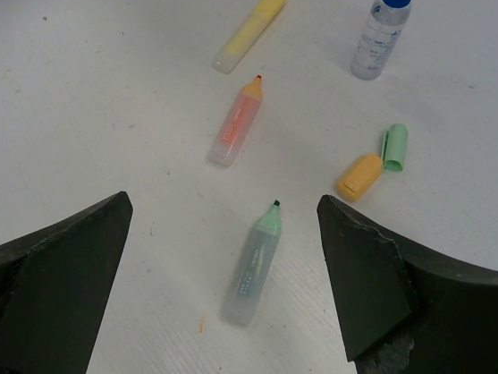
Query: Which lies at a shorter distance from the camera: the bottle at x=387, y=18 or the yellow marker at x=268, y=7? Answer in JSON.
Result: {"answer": "bottle"}
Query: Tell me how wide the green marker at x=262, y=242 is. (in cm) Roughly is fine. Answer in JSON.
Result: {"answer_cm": 2}
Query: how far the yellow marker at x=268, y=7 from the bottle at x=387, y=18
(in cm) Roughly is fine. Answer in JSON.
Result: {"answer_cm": 14}
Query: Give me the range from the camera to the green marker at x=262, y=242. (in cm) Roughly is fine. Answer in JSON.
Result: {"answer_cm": 29}
